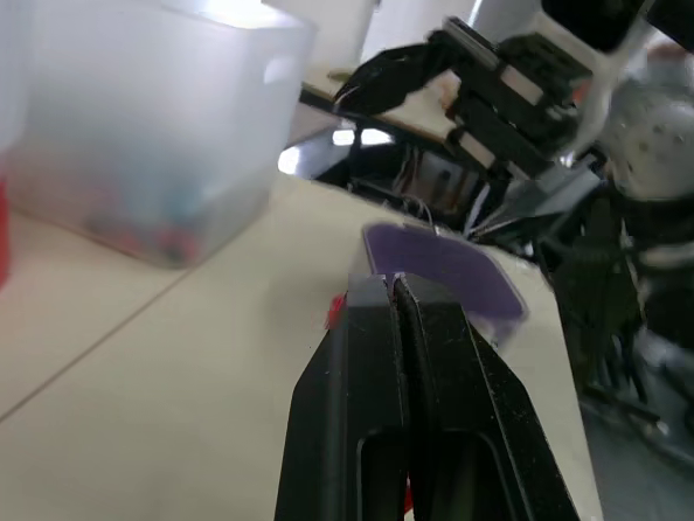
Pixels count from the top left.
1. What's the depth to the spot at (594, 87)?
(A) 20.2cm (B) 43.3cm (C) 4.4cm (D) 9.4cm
(A) 20.2cm
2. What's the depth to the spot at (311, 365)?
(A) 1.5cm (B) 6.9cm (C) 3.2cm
(B) 6.9cm
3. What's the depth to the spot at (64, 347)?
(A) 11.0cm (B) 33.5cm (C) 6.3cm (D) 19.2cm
(B) 33.5cm
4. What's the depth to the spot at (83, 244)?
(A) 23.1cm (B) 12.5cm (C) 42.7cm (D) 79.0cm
(C) 42.7cm
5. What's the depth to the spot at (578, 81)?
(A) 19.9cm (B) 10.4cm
(A) 19.9cm
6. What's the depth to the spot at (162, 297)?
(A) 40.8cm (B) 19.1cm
(A) 40.8cm
